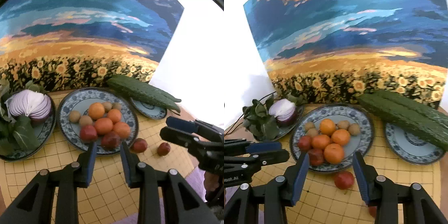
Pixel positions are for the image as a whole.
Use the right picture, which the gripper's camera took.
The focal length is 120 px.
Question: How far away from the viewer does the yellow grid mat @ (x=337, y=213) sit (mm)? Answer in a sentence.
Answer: It's 139 millimetres away.

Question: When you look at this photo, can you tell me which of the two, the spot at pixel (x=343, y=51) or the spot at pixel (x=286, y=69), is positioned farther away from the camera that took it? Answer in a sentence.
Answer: The spot at pixel (x=286, y=69), it's more distant.

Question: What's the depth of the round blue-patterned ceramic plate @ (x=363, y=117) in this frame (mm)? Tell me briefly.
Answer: Estimated at 259 millimetres.

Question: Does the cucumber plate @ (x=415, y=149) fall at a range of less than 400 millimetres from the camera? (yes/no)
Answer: yes

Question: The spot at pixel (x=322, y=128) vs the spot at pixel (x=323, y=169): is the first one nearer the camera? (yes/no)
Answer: no

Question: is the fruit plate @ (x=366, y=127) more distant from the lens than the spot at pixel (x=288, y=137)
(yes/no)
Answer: no

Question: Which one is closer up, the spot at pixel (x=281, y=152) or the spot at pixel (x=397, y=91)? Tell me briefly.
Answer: The spot at pixel (x=281, y=152), by the look of it.

